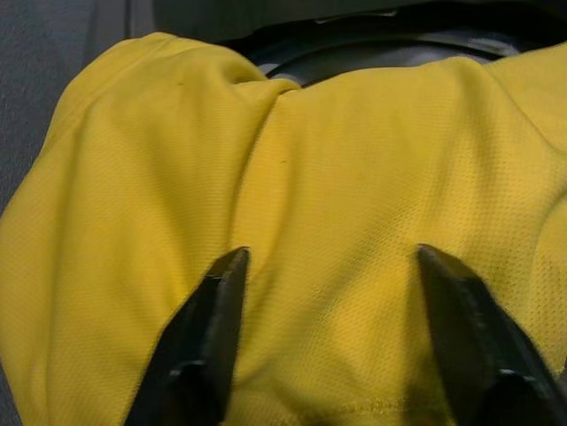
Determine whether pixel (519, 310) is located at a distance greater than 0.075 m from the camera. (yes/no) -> Yes
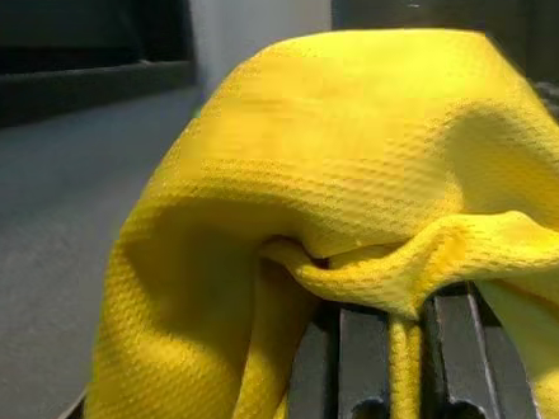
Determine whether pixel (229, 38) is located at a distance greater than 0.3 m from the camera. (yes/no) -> Yes
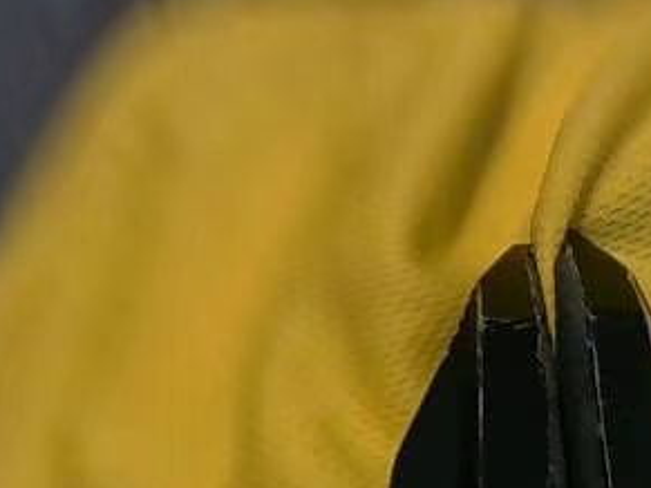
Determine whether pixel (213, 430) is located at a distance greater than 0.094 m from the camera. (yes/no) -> Yes
